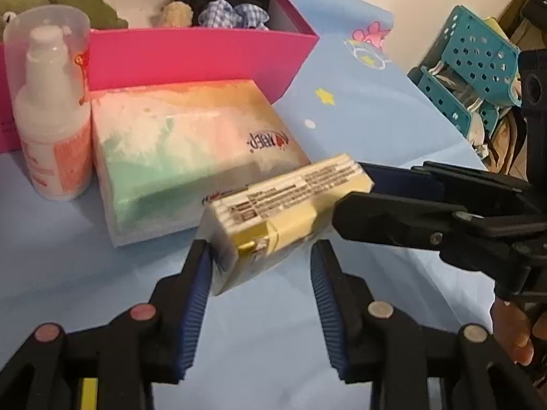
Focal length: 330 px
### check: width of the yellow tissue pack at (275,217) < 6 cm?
Yes

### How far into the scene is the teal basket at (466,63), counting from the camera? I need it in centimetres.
About 70.9 cm from the camera.

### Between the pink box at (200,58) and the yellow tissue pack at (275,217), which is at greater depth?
The pink box, by depth.

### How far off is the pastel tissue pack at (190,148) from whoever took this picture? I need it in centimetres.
Roughly 17.5 cm from the viewpoint.

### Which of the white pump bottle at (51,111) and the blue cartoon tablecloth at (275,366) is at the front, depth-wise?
The white pump bottle is nearer.

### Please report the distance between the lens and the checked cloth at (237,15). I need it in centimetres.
25.6 cm or so.

